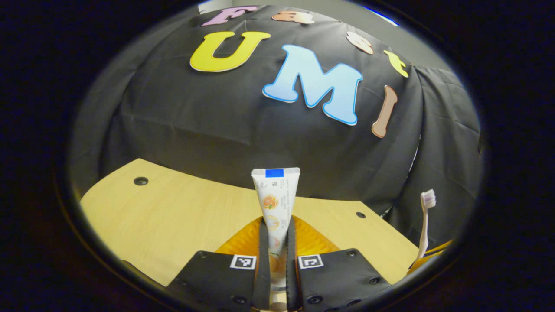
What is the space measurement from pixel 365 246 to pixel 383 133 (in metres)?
0.573

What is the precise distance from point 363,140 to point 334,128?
0.172m

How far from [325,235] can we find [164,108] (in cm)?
78.9

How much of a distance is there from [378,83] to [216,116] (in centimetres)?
77.8

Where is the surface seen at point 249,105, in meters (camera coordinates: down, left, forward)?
(-0.216, 0.095, 0.456)

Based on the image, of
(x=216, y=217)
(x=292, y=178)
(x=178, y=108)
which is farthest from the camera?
(x=178, y=108)

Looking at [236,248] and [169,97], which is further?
[169,97]

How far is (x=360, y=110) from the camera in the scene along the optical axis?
0.516 meters

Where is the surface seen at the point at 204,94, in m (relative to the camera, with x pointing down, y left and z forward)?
(-0.269, 0.266, 0.413)

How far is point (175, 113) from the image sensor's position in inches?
16.01

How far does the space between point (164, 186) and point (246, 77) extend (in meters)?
0.517

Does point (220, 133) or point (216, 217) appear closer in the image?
point (216, 217)

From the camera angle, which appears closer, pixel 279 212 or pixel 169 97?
pixel 279 212

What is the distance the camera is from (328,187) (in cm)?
62.7

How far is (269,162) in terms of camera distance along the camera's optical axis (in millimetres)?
533

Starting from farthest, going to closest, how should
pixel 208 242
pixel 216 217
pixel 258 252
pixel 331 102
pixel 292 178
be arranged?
pixel 331 102 > pixel 216 217 > pixel 208 242 > pixel 292 178 > pixel 258 252

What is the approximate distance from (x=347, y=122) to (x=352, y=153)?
16.3 centimetres

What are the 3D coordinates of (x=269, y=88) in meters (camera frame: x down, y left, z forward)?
(-0.291, 0.026, 0.444)

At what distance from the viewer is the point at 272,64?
0.416 meters

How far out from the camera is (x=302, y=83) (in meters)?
0.453

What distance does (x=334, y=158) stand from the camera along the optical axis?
0.580 m

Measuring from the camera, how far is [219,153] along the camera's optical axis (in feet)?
1.598

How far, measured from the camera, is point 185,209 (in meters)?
0.296
